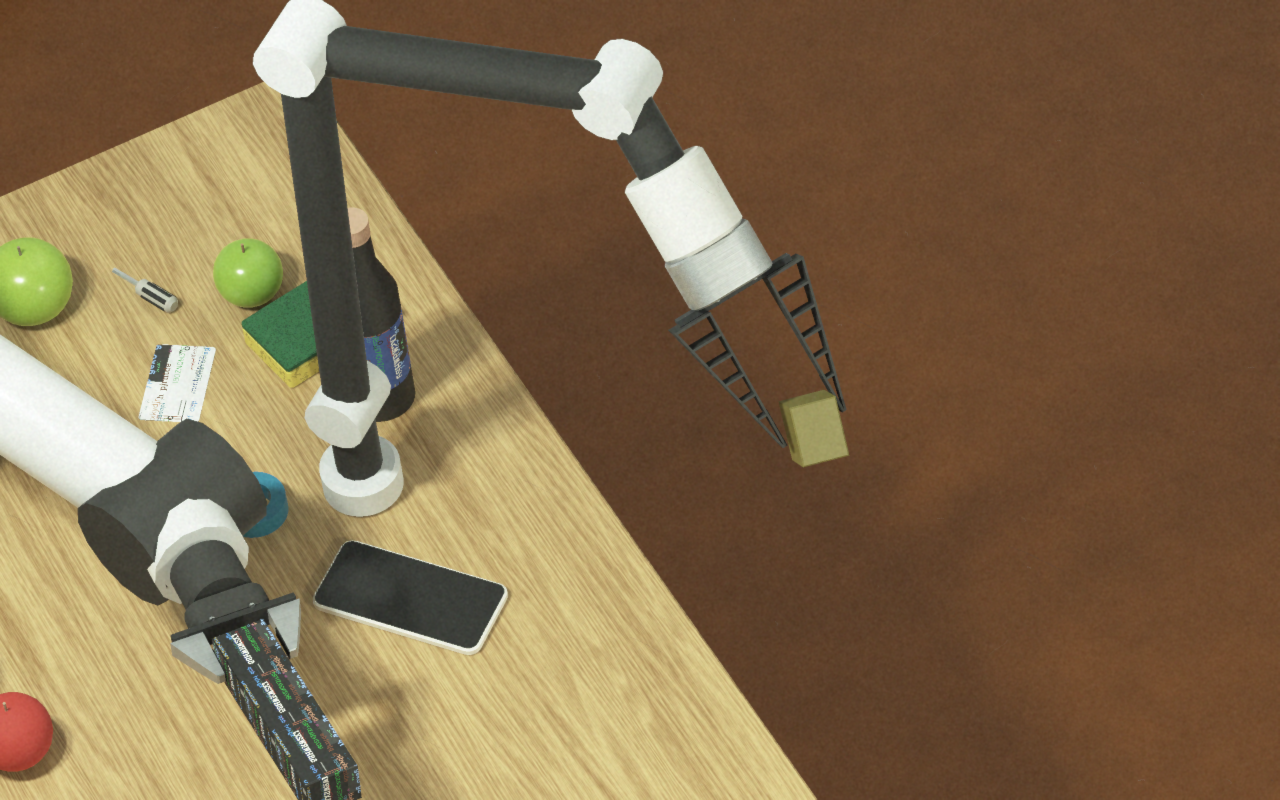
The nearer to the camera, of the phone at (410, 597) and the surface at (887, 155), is the phone at (410, 597).
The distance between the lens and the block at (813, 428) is 3.53 m.
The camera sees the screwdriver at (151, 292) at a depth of 4.03 m.
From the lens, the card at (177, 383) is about 3.98 m away.
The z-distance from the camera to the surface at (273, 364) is 3.97 m.
